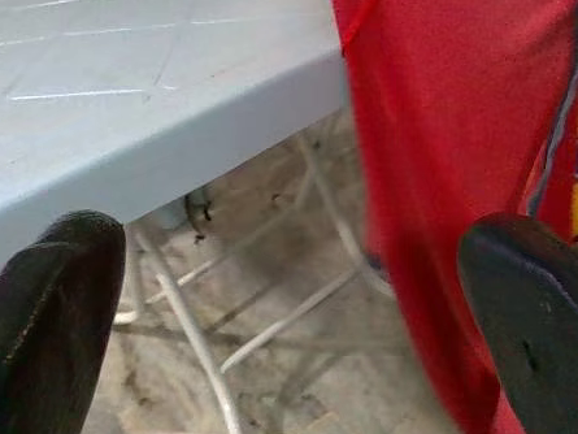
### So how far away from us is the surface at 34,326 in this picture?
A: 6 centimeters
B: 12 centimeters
A

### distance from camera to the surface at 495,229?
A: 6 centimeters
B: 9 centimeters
B

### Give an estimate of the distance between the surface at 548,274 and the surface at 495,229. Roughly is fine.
2 centimeters

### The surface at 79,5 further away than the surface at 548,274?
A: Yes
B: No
A

